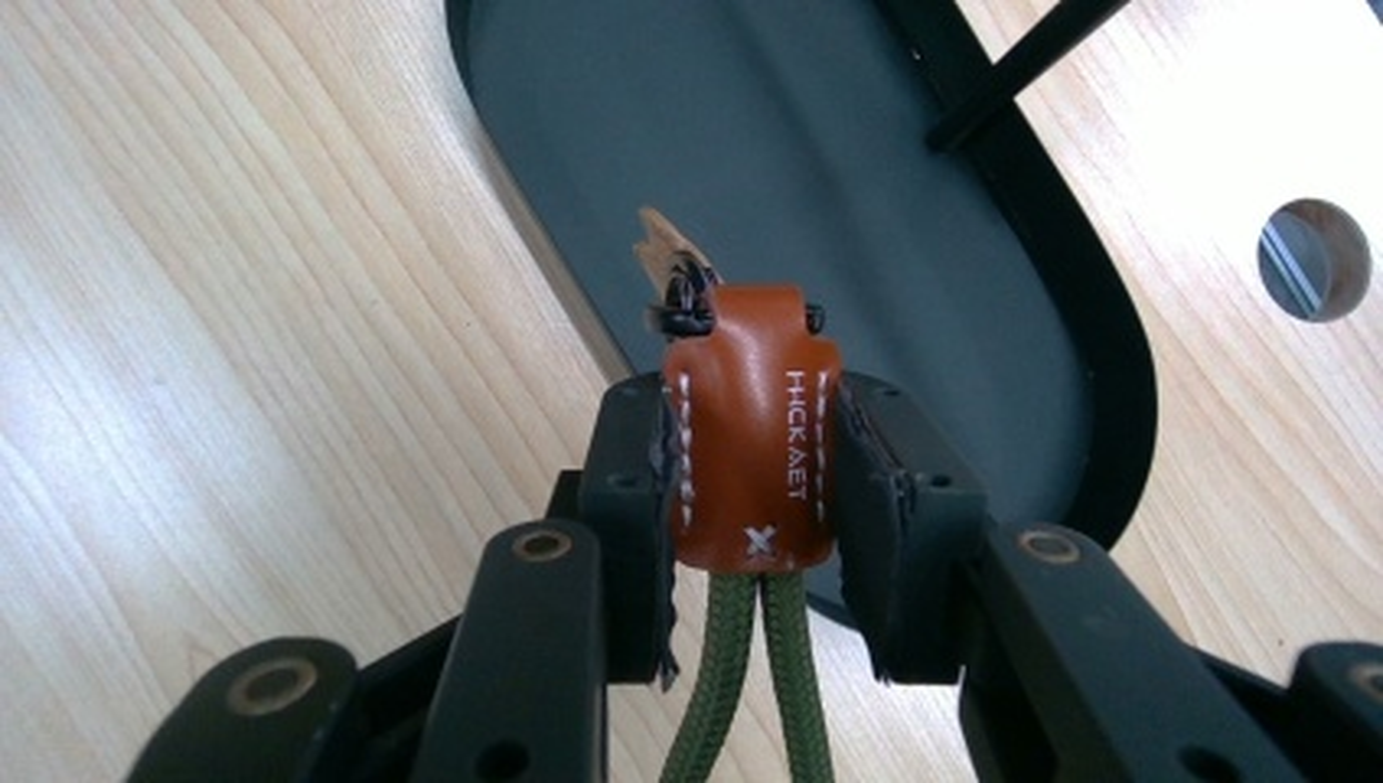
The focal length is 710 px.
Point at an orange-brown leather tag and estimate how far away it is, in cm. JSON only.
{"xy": [751, 376], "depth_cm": 9.5}
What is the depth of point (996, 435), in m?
0.254
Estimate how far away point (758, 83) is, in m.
0.253
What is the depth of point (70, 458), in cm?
22.1
